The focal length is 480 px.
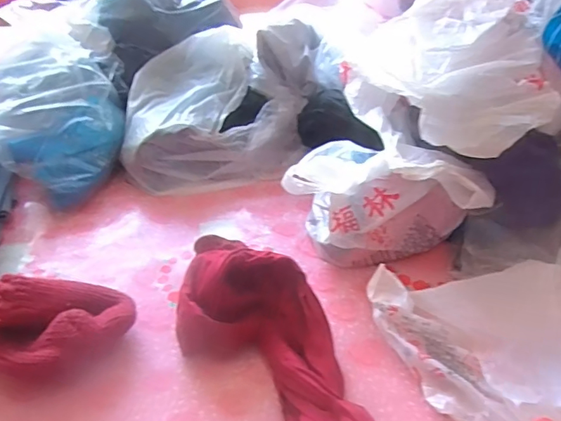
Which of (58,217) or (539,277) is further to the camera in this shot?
(58,217)

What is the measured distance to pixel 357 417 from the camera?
53.9 centimetres

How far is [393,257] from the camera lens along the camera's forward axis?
79.1 cm

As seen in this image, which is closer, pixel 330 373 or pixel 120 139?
pixel 330 373

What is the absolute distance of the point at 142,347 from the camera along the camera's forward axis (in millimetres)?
658

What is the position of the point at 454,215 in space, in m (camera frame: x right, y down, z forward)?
(0.294, 0.008, 0.818)

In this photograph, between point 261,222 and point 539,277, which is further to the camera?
point 261,222

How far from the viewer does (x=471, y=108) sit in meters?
0.661

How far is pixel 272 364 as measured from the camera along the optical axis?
60.7 cm

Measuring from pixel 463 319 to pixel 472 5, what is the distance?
1.588ft

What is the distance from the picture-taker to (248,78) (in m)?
0.976

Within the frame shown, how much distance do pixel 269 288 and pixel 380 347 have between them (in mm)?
181

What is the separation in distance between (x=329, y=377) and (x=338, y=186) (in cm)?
26.8

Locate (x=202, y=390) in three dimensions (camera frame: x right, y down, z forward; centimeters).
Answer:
(-10.0, 23.0, 61.5)

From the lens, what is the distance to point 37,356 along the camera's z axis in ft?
1.868

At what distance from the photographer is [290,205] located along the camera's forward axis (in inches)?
35.36

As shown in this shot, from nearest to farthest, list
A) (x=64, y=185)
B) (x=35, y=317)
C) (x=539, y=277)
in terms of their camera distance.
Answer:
(x=35, y=317)
(x=539, y=277)
(x=64, y=185)

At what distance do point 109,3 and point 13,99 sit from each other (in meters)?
0.278

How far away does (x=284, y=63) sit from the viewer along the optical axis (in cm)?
97.3

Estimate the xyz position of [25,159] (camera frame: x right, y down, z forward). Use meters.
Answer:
(-0.459, -0.092, 0.858)

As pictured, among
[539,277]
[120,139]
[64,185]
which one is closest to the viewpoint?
[539,277]

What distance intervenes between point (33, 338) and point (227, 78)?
603 mm

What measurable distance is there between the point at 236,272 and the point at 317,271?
187mm
